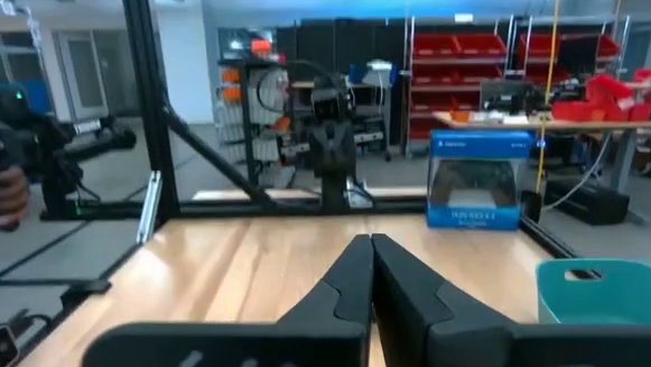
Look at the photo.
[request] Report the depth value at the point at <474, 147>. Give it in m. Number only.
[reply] 0.64
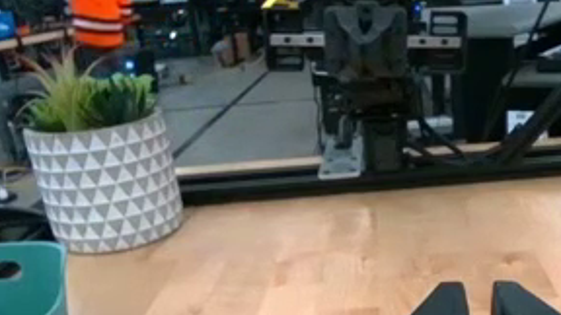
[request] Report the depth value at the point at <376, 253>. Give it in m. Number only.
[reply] 0.57
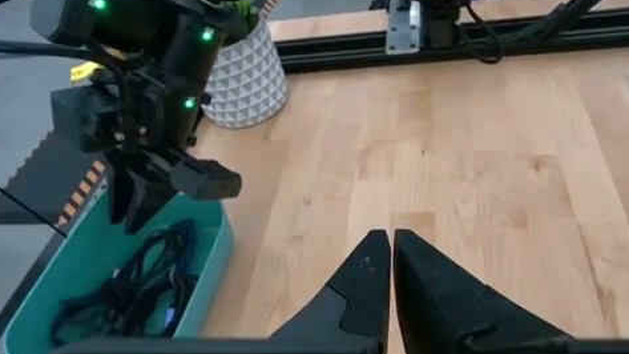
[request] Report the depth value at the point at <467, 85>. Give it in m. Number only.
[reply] 0.58
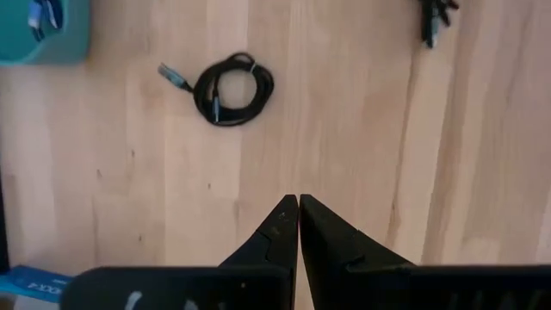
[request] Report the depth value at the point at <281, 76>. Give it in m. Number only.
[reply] 0.32
